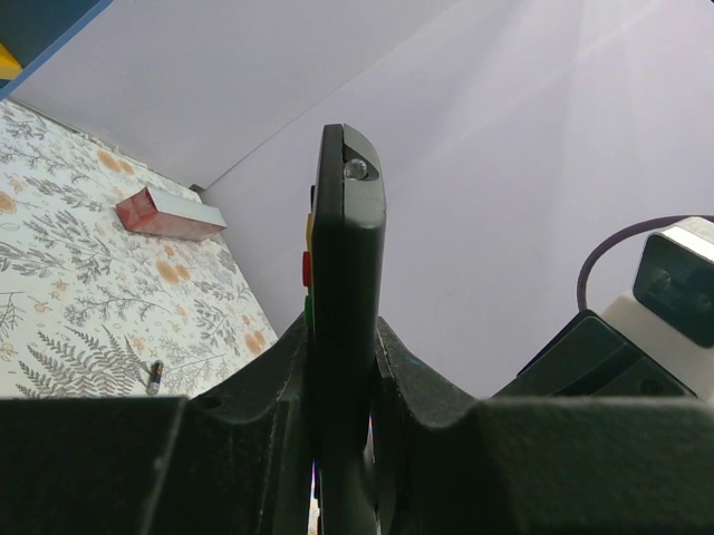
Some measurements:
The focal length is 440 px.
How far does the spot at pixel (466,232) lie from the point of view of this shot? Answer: ~31.6 inches.
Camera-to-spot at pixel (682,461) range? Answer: ~1.2 inches.
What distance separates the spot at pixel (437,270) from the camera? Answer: ~31.8 inches.
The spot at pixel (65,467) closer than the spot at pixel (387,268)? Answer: Yes.
